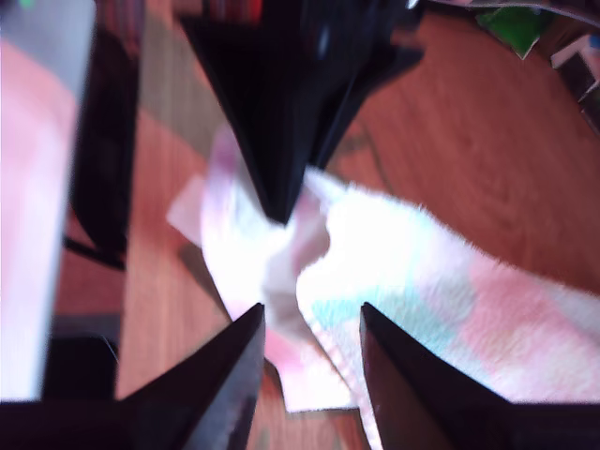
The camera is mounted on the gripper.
Pixel [190, 366] — depth? I need it in centimeters. A rough figure will do. Reply in plain English. The camera is 9 cm from pixel [190, 366].
which is deeper pixel [15, 394] or pixel [297, 313]
Reply in plain English. Pixel [297, 313], I'd say.
Tell me: pixel [461, 400] or pixel [543, 117], which is nearer the camera? Reply in plain English. Pixel [461, 400], it seems.
Between pixel [525, 99] and pixel [461, 400], how far is it? I need it in centimeters. A rough figure will do. Reply in plain English. I get 47 cm.
